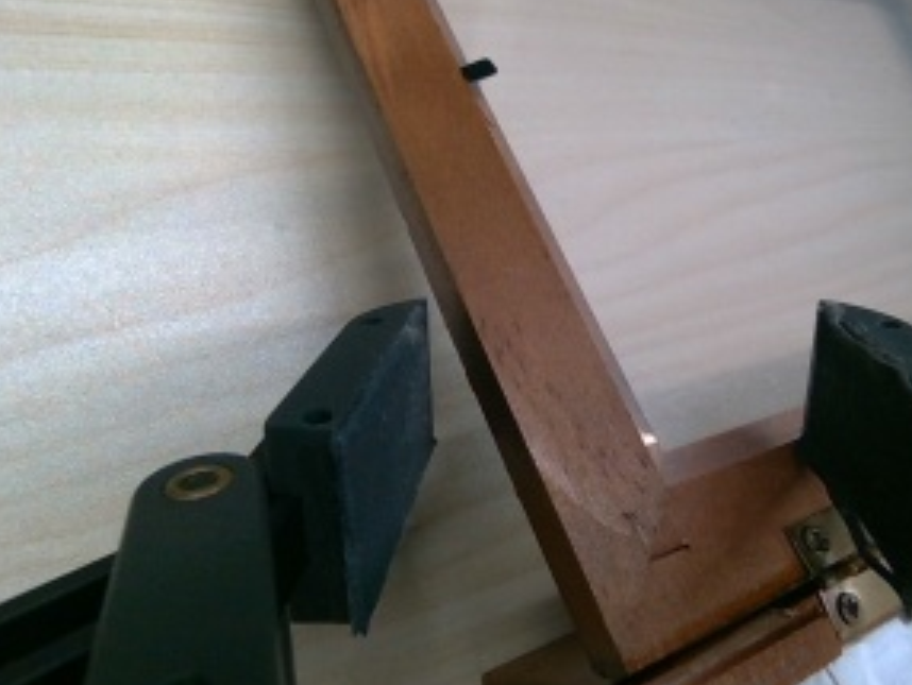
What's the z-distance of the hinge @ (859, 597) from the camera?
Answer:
3.7 inches
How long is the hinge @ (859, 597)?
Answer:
0.7 inches
